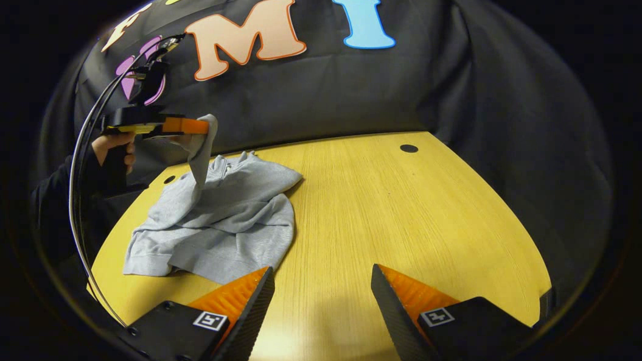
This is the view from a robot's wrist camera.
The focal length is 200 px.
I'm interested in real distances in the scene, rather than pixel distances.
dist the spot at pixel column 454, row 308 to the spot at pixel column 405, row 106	26.1 in
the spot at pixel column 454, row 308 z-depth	2.3 in
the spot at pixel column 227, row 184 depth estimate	17.9 in
